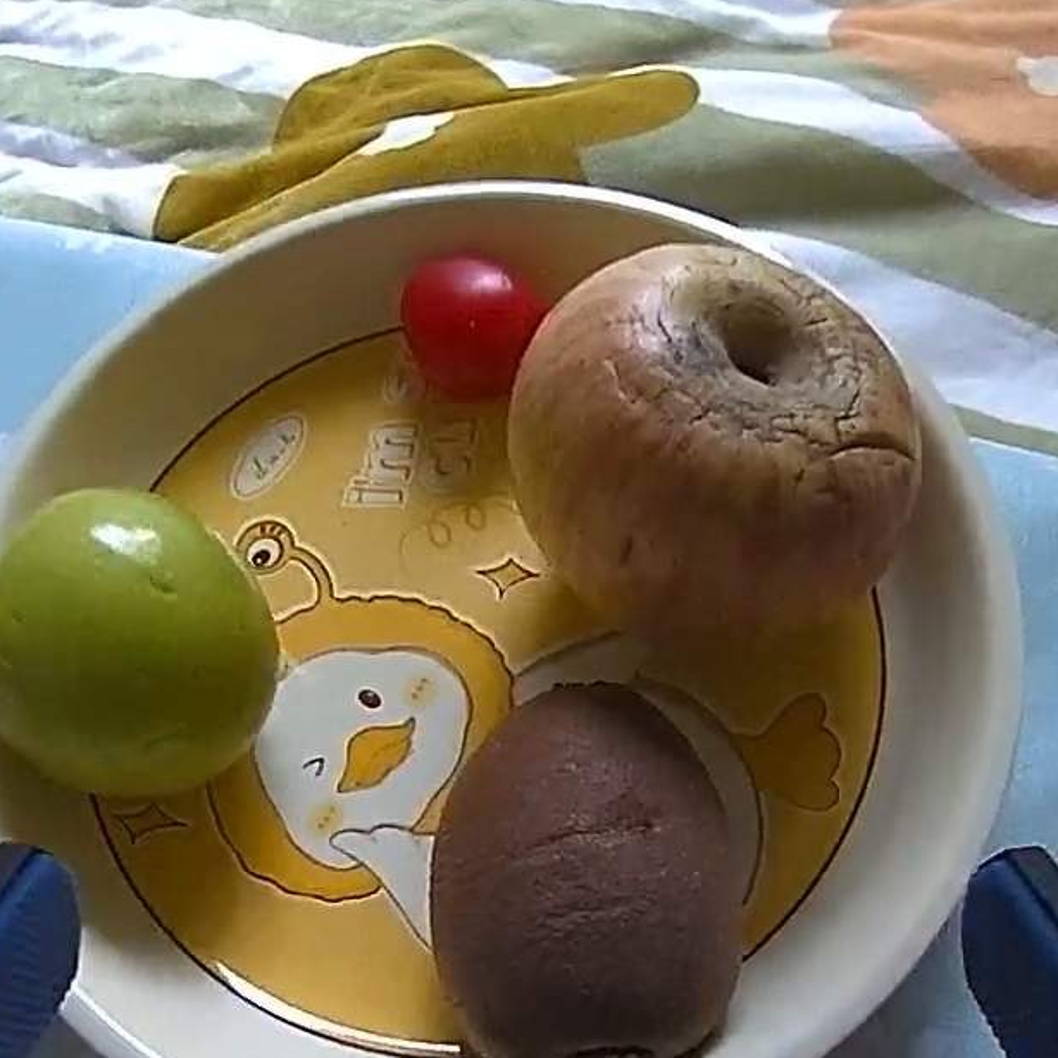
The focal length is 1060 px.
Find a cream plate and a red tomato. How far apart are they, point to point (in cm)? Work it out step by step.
Cream plate: pixel (254, 965), depth ≈ 17.7 cm
Red tomato: pixel (474, 312), depth ≈ 22.0 cm
Gap in the image plane ≈ 13.1 cm
Depth gap = 22.0 - 17.7 = 4.3 cm
Straight-line distance = sqrt(gap in the image plane^2 + depth gap^2) = sqrt(13.1^2 + 4.3^2) = 13.8 cm
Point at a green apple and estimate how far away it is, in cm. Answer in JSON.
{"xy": [121, 631], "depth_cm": 16.4}
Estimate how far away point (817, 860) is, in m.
0.18
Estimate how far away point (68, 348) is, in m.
0.27
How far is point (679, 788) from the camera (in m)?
0.16
